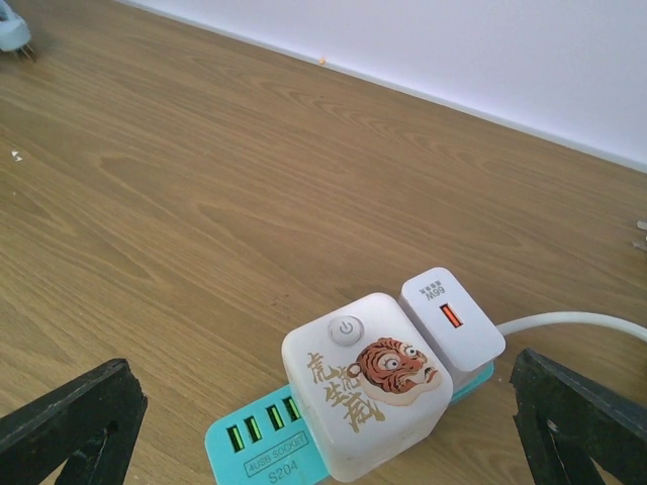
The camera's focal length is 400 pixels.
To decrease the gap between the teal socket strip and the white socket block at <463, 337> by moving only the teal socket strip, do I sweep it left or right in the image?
right

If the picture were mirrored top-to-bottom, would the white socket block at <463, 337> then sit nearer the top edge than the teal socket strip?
no

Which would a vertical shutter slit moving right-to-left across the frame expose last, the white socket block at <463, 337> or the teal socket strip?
the teal socket strip

